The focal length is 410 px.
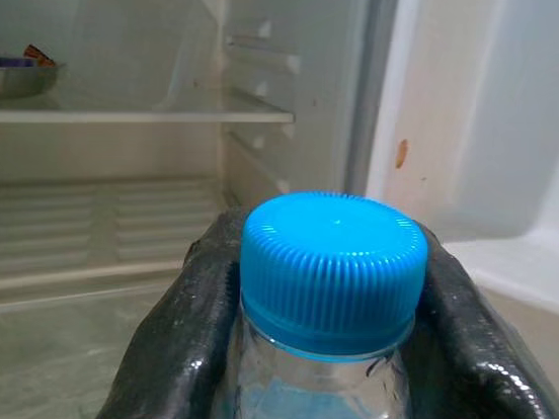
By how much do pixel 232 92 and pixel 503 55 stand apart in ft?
1.301

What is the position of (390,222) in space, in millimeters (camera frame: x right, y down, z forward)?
(19, 2, 70)

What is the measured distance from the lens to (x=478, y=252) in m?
0.221

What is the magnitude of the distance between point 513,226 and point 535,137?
0.175 ft

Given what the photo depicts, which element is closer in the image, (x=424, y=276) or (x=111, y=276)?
(x=424, y=276)

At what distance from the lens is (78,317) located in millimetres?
409

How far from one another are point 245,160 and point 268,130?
9.2 cm

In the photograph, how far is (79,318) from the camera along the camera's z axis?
410 millimetres

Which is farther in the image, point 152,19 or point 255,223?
point 152,19

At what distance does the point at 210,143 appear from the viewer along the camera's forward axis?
0.639 meters

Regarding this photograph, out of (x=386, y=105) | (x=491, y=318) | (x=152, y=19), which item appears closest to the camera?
(x=491, y=318)

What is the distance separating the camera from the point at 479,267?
209mm

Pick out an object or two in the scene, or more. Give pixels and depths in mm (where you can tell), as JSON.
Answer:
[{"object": "bright blue cap", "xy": [332, 265], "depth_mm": 57}, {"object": "clear bottle", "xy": [322, 402]}]

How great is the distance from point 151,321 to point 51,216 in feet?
1.640

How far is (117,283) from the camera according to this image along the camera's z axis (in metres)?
0.410

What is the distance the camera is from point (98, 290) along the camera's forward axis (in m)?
0.405

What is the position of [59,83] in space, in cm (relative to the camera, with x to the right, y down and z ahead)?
(-23.4, -13.4, 42.8)

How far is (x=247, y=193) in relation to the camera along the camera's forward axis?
1.799 feet
